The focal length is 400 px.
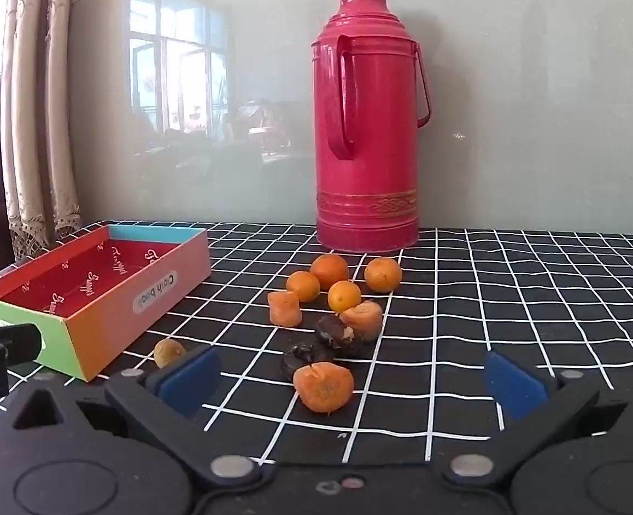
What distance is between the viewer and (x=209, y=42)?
637 mm

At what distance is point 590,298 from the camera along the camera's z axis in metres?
0.354

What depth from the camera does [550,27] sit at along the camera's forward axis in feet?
1.583

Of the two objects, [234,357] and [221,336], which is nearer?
[234,357]

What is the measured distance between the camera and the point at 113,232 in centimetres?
49.8

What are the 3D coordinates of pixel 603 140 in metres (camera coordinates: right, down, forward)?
(0.454, -0.188, 0.513)

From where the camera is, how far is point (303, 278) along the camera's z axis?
393 mm

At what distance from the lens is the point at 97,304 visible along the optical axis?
28.6cm

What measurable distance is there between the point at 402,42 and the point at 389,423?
0.433 metres

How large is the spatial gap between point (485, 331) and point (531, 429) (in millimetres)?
284

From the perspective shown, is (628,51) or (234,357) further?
(628,51)

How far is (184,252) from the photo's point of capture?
412 millimetres

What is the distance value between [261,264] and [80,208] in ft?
1.908

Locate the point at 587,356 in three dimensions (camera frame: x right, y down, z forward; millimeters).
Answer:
(213, 80, 264)

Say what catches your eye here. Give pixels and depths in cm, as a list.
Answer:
- tall red thermos (368, 128): 47.5 cm
- orange carrot-like chunk (324, 387): 23.9 cm

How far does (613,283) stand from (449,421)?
12.16 inches

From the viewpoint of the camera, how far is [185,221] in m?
0.753
